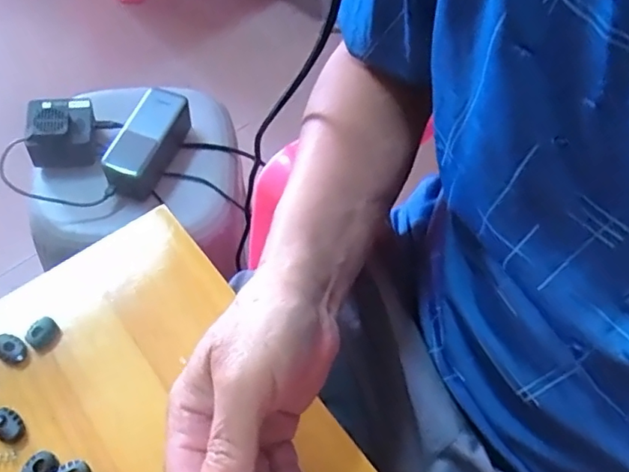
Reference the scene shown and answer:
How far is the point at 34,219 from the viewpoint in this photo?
59.9 cm

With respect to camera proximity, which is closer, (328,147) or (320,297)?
(320,297)

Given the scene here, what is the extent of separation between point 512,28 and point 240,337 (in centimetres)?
17.6

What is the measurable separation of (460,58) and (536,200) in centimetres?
8.0

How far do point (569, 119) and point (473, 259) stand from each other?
0.115 m

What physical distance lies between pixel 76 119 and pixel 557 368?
0.560m

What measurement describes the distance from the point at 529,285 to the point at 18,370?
303 mm

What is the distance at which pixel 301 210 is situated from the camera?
1.018 ft

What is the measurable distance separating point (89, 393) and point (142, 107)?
0.406 meters

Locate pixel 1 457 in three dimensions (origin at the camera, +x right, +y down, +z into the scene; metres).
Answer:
(-0.186, 0.133, 0.296)

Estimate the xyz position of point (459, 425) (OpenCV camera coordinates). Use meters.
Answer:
(0.095, 0.129, 0.394)

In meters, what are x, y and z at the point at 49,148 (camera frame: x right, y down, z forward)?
(-0.314, -0.105, 0.612)

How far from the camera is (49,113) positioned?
60.7cm

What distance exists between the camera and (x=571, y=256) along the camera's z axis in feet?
0.934

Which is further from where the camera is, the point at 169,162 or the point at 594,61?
the point at 169,162

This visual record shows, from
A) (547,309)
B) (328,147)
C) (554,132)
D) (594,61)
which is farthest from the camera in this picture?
(328,147)

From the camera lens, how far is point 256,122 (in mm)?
1104

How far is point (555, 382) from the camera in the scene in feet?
1.078

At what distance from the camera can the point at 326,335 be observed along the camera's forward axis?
28.3cm

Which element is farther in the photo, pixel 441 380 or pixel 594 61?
pixel 441 380

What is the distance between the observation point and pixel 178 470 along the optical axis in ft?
0.801

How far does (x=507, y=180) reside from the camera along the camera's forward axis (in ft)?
0.955

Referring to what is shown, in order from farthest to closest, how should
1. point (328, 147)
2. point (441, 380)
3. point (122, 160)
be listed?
point (122, 160)
point (441, 380)
point (328, 147)
